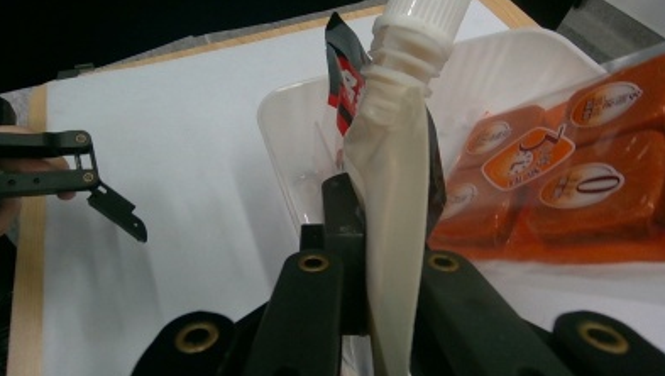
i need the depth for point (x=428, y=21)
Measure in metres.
0.073 metres
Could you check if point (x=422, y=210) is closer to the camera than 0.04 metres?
no
